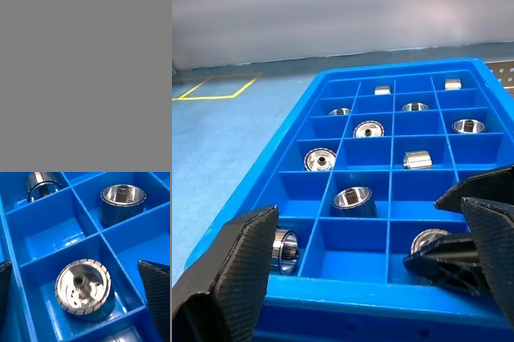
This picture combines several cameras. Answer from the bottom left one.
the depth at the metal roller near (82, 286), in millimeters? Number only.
123
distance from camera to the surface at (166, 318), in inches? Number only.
3.4
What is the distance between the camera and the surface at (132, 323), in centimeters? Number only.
11.8
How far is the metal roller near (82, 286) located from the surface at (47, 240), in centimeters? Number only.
6.1
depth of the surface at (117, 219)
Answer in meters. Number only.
0.153
